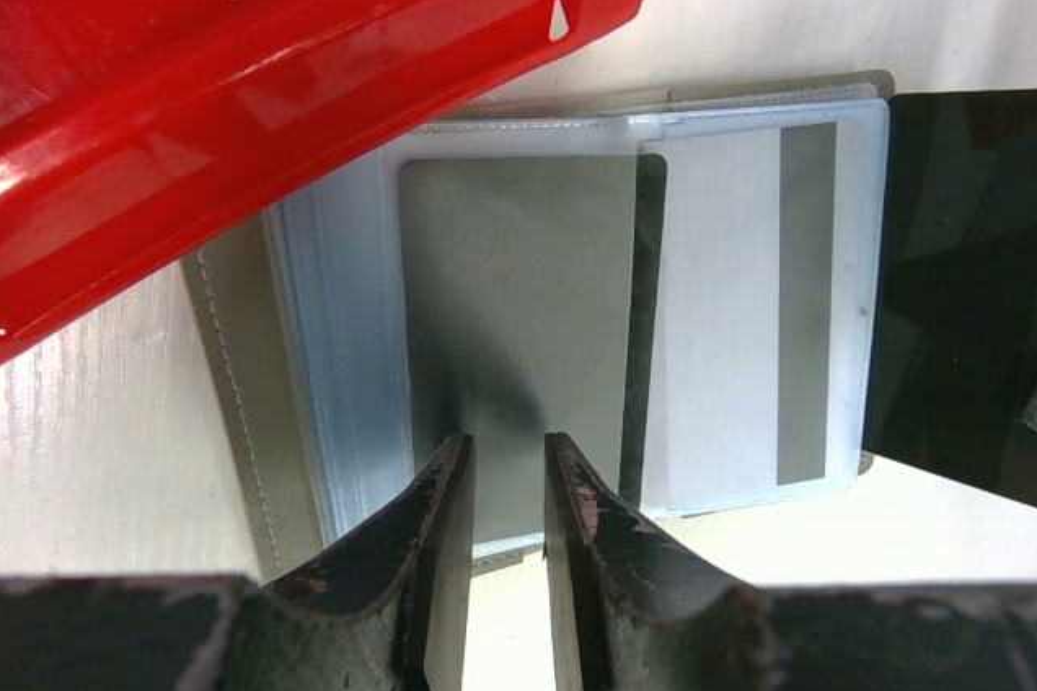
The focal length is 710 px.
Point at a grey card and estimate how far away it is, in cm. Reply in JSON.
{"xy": [517, 224], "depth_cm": 13.6}
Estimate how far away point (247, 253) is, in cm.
12.4
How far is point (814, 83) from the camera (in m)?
0.17
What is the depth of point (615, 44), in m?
0.14
